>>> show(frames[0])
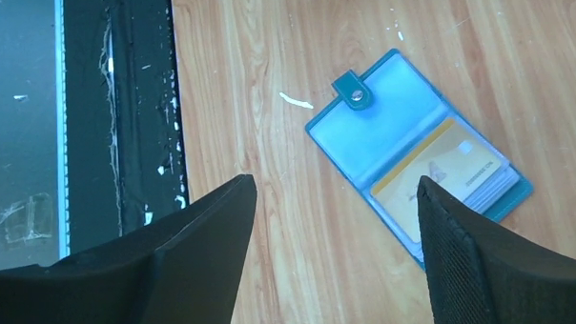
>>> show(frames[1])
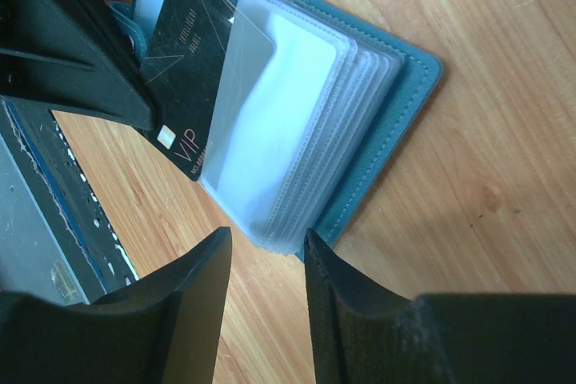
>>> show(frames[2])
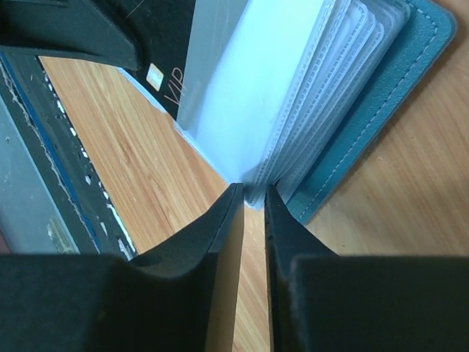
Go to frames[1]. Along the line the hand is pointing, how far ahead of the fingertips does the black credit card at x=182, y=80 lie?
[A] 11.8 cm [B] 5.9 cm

[B] 5.9 cm

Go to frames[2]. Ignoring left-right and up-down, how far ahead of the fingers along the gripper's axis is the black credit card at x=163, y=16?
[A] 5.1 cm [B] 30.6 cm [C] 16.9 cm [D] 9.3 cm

[A] 5.1 cm

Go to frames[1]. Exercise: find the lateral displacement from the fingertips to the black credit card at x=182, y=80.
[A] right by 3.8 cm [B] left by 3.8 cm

[B] left by 3.8 cm

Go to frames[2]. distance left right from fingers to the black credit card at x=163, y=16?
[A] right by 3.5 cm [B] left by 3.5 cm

[B] left by 3.5 cm

